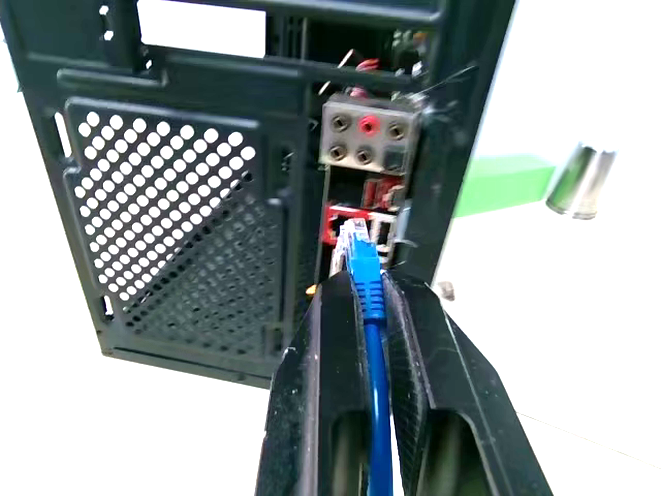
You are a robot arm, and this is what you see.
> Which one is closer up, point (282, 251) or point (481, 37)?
point (481, 37)
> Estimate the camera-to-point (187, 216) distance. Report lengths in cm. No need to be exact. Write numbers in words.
nineteen centimetres
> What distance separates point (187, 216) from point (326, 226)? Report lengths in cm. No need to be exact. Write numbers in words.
seven centimetres
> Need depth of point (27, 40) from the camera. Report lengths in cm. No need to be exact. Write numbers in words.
sixteen centimetres
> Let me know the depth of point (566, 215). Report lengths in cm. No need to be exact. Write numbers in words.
fifty centimetres
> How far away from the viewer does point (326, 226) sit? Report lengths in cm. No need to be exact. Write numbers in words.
eighteen centimetres
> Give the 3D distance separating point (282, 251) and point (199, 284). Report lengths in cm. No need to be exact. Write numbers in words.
five centimetres
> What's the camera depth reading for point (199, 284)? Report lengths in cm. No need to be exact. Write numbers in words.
twenty-one centimetres
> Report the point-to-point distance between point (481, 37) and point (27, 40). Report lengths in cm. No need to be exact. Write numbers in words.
seventeen centimetres
